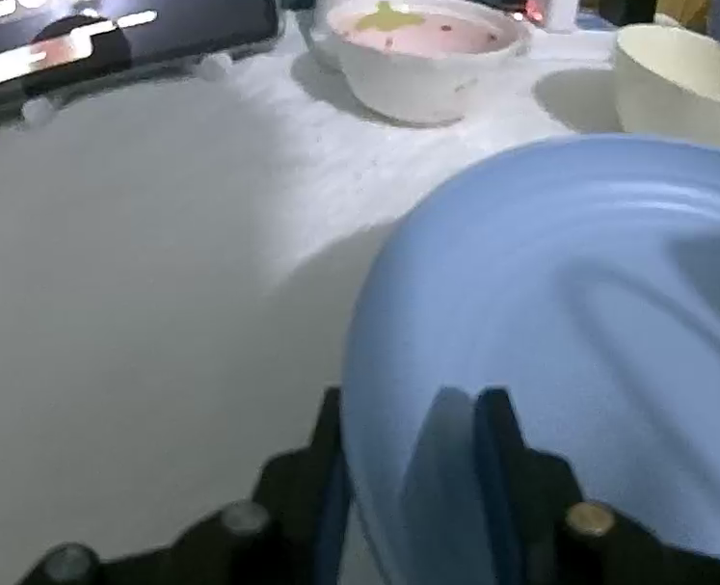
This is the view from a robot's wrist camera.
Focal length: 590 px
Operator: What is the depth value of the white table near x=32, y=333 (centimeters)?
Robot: 22.2
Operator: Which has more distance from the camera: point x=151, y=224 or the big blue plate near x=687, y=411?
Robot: point x=151, y=224
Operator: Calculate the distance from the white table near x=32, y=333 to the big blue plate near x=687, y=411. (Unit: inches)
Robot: 9.4
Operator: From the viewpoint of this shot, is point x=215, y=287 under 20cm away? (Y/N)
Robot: N.
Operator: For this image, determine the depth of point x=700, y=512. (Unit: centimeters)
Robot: 11.3
